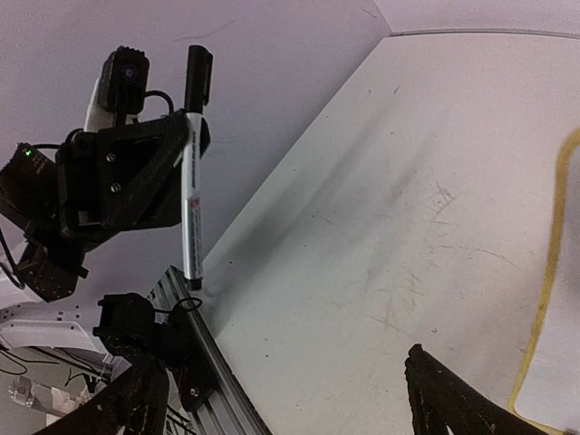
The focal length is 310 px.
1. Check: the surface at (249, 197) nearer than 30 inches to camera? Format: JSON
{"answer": true}
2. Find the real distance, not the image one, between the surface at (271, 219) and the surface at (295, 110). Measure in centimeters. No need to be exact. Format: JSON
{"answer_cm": 25}
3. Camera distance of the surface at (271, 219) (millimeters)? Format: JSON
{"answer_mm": 522}
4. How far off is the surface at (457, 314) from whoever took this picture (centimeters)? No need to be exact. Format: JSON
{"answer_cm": 25}
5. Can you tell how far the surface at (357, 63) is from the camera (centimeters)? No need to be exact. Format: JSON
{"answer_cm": 66}
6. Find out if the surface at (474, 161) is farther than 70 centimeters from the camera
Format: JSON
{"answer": false}
